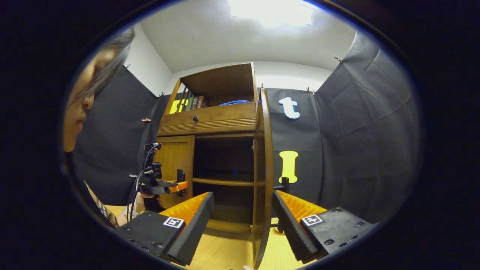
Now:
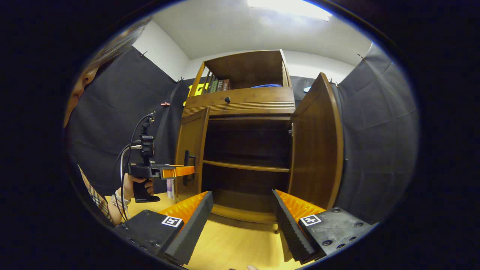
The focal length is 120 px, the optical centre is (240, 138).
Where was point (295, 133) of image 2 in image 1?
[256, 149]
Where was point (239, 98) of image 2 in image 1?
[206, 117]
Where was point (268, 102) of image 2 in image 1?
[232, 119]
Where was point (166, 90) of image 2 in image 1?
[147, 106]
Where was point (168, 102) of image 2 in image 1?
[149, 118]
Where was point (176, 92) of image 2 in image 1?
[156, 107]
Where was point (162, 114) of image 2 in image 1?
[143, 131]
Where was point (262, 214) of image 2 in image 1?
[240, 225]
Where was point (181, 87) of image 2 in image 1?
[161, 103]
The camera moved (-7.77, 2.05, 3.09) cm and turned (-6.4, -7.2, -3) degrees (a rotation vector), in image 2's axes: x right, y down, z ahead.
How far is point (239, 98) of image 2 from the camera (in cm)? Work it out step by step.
In image 1: (206, 117)
Lens distortion: too large to triangulate
Depth ≈ 50.4 cm
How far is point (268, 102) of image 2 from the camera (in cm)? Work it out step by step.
In image 1: (232, 119)
Lens distortion: too large to triangulate
Depth ≈ 45.6 cm
